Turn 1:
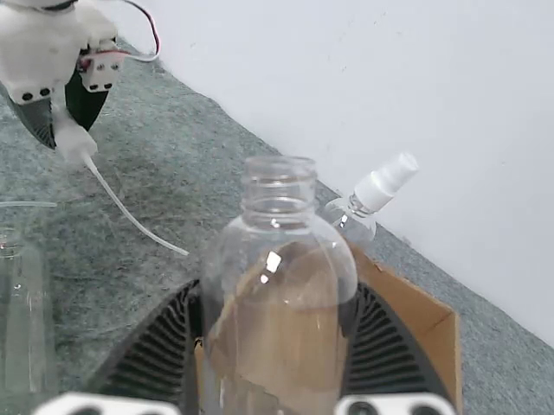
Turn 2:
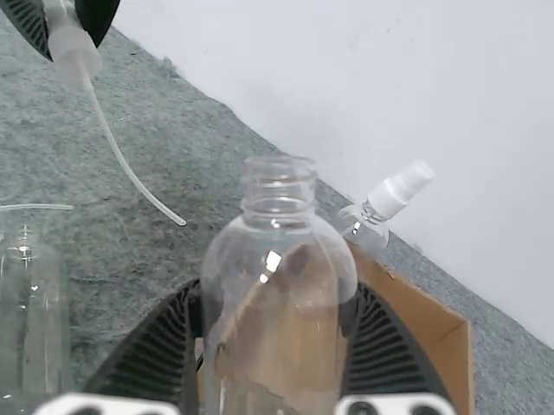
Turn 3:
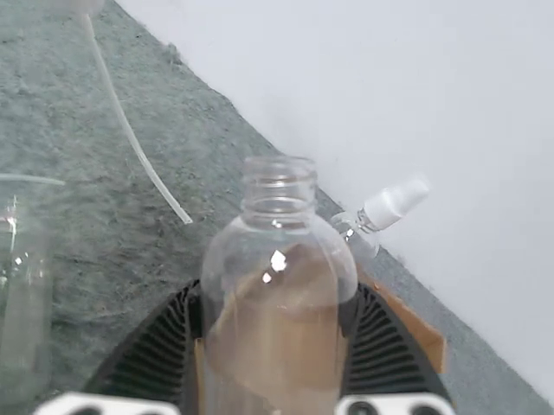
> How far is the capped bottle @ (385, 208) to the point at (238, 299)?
0.170 meters
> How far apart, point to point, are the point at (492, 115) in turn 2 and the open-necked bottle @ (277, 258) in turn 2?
0.349 meters
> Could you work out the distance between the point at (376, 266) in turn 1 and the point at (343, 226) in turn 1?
0.054 meters
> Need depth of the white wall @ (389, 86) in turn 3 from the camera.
0.414 meters
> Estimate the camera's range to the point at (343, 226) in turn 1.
0.288 meters
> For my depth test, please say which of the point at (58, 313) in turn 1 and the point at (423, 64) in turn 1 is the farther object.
the point at (423, 64) in turn 1
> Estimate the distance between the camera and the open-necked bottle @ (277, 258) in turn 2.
0.115 meters
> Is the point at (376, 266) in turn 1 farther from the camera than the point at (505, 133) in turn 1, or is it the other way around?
the point at (505, 133) in turn 1
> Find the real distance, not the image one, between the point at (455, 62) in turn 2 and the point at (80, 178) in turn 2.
0.354 meters
